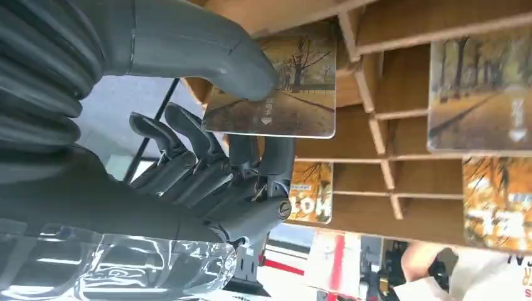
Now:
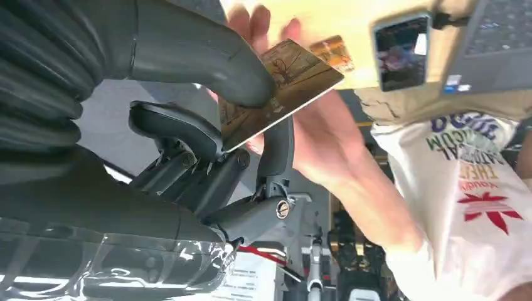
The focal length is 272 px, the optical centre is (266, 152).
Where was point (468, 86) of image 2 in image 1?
out of view
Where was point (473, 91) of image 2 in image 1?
out of view
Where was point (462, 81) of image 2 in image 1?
out of view
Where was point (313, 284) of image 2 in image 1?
out of view
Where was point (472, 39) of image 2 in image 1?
out of view
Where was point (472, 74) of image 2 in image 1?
out of view
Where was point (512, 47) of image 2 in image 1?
out of view
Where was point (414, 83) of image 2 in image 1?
hidden
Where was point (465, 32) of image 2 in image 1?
out of view
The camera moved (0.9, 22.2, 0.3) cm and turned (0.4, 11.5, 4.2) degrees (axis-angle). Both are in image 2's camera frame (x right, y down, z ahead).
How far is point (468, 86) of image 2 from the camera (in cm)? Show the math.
Match in image 1: out of view, so can't triangulate
Depth by eye ≈ 49.4 cm
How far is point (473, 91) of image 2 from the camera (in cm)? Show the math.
Match in image 1: out of view, so can't triangulate
Depth by eye ≈ 50.4 cm
